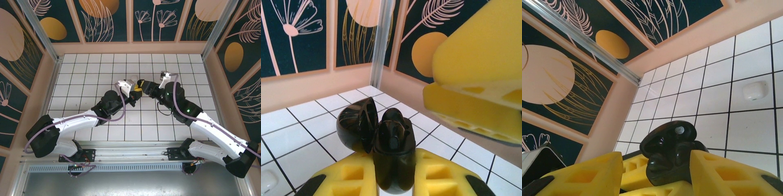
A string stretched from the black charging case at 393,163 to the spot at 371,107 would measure 3.5 centimeters.
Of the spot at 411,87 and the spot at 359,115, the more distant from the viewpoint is the spot at 411,87.
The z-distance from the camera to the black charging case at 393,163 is 6.6 centimeters.
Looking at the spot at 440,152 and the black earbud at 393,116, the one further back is the spot at 440,152.
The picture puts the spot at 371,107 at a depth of 9.0 centimeters.
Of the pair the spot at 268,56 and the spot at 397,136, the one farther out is the spot at 268,56.
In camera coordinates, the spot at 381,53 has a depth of 78.4 centimeters.
